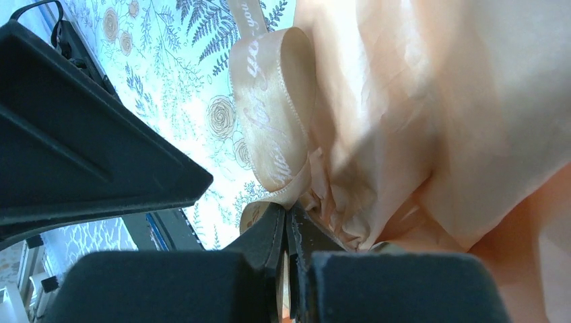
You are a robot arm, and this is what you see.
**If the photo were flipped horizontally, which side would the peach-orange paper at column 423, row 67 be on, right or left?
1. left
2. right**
1

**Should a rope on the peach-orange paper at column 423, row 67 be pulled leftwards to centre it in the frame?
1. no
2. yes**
2

